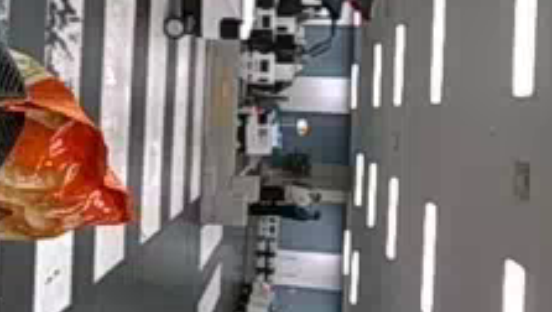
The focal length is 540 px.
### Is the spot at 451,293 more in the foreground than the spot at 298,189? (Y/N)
Y.

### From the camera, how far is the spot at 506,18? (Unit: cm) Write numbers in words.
Four hundred thirty-six centimetres.

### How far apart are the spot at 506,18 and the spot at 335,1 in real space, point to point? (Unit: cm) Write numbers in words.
Two hundred forty-four centimetres.

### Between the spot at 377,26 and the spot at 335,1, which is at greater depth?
The spot at 377,26.

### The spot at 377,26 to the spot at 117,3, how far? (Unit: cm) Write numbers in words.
Eight hundred sixty-nine centimetres.

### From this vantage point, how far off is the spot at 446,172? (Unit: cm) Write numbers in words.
Five hundred ninety-five centimetres.

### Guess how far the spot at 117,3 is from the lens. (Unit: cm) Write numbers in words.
Three hundred eighteen centimetres.

